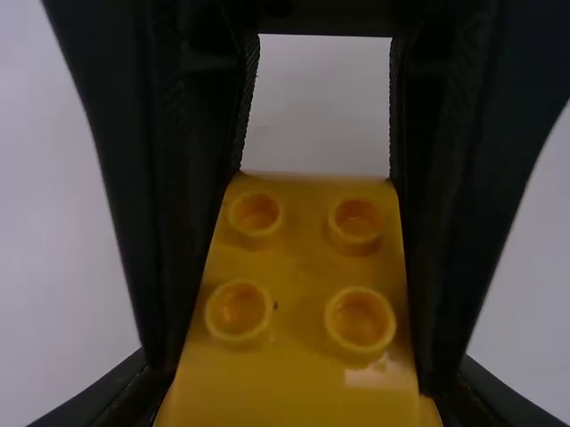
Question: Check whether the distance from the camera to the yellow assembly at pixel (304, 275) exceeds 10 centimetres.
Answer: No.

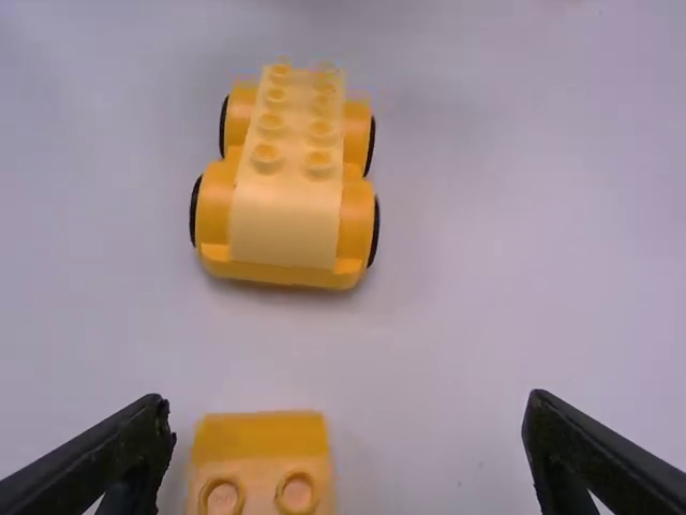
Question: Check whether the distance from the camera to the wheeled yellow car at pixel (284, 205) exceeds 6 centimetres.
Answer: Yes.

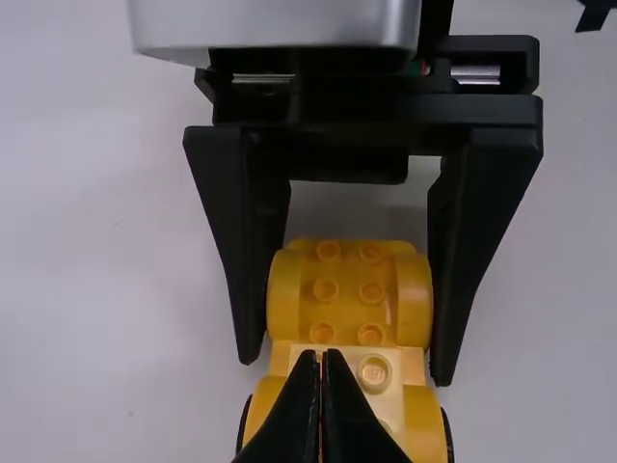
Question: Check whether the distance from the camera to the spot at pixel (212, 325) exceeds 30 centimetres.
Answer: No.

